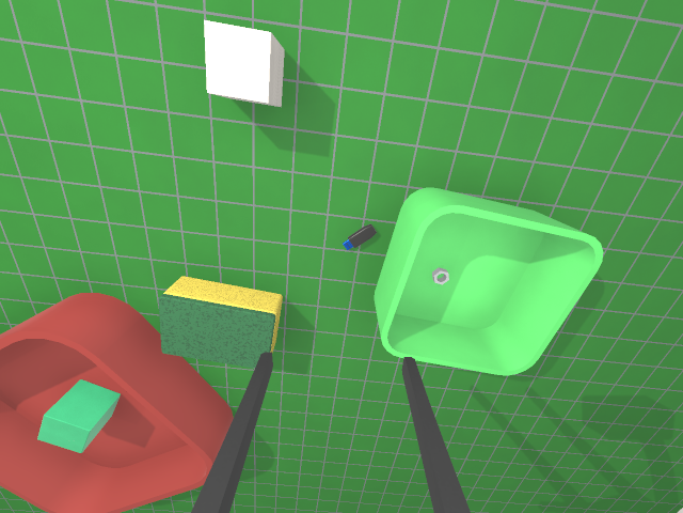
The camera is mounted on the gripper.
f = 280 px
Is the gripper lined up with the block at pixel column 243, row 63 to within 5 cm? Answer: no
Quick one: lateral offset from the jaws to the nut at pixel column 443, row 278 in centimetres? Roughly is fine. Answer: My estimate is 9 cm right.
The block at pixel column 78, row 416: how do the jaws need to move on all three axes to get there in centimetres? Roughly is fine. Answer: I'd say 27 cm left, 20 cm down and 12 cm forward.
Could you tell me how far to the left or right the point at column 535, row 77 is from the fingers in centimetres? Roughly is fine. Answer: Estimate: 14 cm right.
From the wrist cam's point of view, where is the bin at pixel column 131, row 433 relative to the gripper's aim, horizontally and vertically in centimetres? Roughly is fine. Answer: Just 27 cm left and 28 cm down.
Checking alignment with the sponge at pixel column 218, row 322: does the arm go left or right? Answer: left
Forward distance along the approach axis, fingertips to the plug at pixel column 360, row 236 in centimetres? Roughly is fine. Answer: 15 cm from the fingertips.
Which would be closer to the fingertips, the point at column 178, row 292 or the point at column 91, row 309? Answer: The point at column 178, row 292 is closer.
